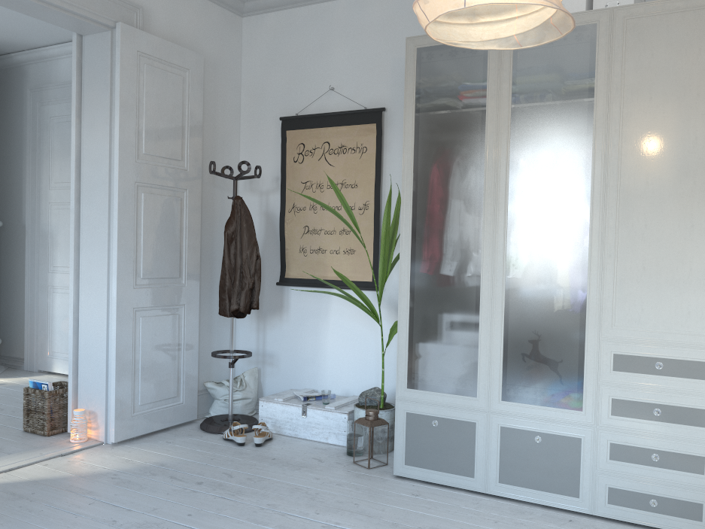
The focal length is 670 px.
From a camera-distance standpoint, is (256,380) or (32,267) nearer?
(256,380)

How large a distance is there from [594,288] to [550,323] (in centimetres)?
270

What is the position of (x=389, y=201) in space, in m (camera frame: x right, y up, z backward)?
(0.20, 0.35, -3.66)

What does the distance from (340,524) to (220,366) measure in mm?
2117

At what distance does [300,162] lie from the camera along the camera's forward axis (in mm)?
4435

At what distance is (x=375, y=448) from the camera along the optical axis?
346cm

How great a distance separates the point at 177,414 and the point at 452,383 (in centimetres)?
258

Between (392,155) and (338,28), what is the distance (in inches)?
36.5

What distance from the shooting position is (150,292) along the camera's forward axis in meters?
3.93

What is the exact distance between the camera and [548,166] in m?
5.78

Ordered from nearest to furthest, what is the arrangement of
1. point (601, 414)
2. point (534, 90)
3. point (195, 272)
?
point (601, 414) < point (195, 272) < point (534, 90)

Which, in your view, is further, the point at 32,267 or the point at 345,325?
the point at 32,267

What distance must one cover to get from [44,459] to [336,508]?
5.34ft

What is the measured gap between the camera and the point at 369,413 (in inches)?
137

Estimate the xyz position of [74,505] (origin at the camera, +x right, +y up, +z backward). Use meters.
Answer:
(-1.20, -1.03, -2.86)

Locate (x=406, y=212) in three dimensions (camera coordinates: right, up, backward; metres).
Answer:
(0.27, 0.25, -3.28)

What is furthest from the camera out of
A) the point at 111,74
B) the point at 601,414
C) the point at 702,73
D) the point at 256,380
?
the point at 256,380

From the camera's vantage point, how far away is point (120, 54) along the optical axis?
3700 mm

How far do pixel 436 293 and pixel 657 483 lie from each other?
3541 mm

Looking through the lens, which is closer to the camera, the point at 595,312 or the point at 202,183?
the point at 595,312

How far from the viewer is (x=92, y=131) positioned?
3821 millimetres

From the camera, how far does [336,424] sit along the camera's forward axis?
3.85m

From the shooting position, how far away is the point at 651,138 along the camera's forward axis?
274 centimetres
